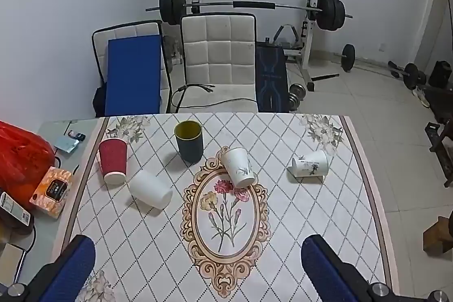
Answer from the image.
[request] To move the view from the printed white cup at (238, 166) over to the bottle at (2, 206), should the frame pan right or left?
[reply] left
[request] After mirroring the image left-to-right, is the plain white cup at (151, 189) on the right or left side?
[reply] right
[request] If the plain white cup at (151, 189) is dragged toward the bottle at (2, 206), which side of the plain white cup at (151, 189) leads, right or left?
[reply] left
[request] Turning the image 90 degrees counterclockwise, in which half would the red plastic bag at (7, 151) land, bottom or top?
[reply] bottom
